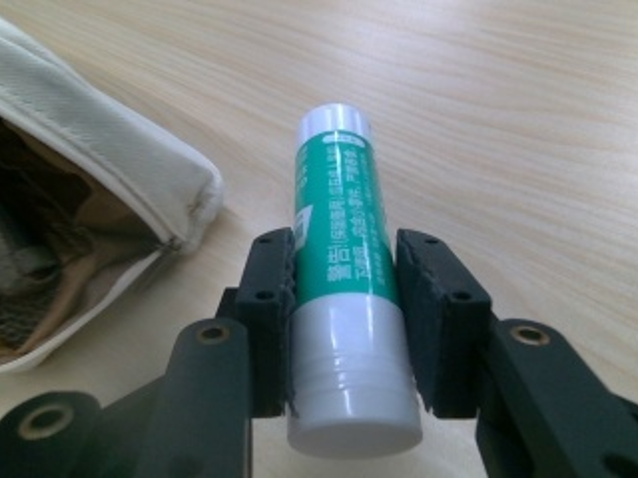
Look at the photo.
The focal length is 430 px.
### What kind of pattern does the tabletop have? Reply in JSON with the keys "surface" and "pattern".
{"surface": "tabletop", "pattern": "light wood grain with fine streaks"}

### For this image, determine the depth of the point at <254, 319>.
~7.4 centimetres

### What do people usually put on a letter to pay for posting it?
A postage stamp.

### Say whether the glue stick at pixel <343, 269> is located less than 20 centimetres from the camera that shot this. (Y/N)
Y

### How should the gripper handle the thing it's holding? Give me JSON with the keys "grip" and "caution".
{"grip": "hold it gently but firmly around the middle", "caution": "avoid squeezing hard, since the tube could slip or get crushed"}

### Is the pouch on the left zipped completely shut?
No, it's open.

